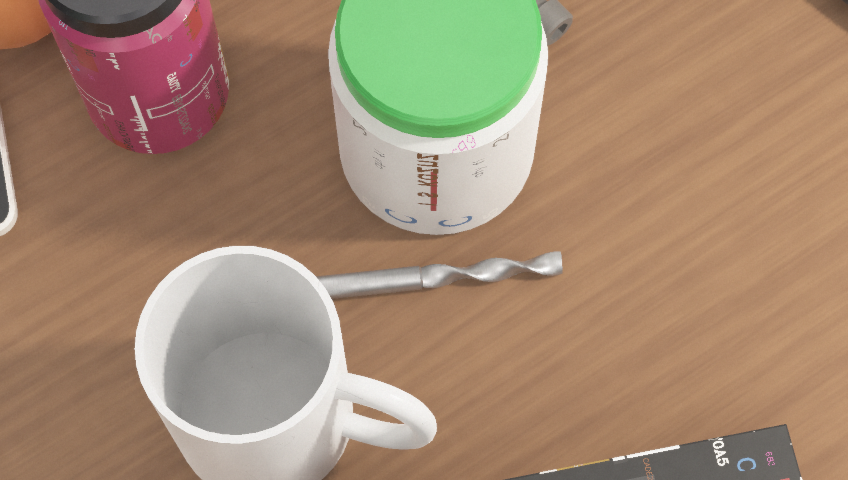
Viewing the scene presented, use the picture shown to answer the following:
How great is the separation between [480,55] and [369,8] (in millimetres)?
46

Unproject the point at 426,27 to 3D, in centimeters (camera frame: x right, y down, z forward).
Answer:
(0.1, -7.9, 61.7)

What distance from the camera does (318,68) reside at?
0.735 m

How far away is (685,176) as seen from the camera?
71.7 cm

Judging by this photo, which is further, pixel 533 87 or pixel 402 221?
pixel 402 221

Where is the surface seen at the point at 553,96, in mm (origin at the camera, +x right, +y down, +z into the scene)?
(57, -63, 730)

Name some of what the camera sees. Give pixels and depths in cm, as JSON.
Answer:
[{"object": "jar", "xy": [437, 106], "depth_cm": 60.6}]

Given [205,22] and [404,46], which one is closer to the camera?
[404,46]

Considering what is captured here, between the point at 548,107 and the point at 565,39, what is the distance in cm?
3.4

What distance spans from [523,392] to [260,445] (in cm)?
14.3

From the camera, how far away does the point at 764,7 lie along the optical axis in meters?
0.746

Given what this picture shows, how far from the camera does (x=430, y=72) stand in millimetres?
611

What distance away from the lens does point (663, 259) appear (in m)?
0.704

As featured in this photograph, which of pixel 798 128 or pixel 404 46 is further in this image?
pixel 798 128

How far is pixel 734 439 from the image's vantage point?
63.6cm

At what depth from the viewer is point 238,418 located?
26.60 inches

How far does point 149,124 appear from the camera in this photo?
68.6cm

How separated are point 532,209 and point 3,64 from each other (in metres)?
0.243
